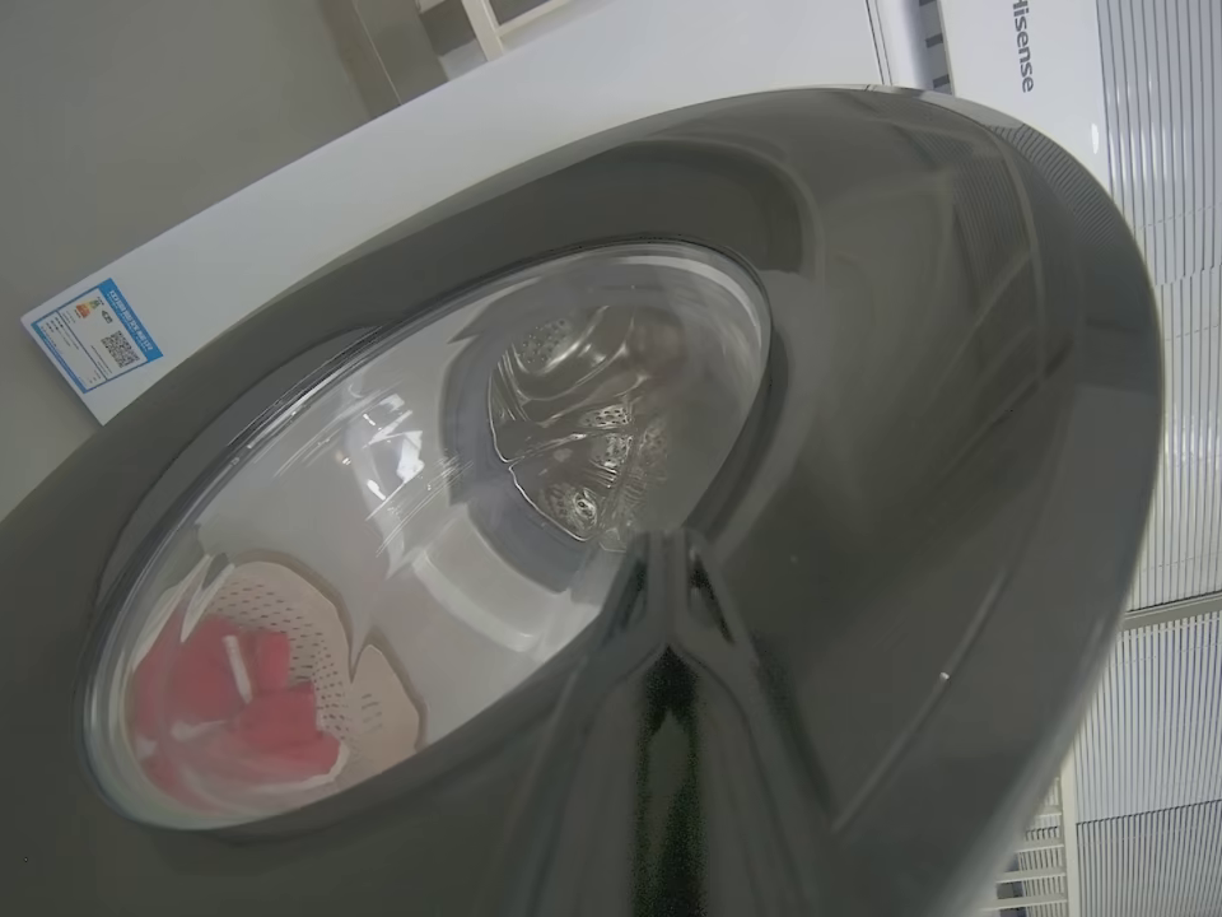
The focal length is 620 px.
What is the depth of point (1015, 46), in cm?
35.3
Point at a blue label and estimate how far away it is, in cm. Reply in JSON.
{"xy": [93, 338], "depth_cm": 47.3}
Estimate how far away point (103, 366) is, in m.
0.486
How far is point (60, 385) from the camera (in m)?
0.516
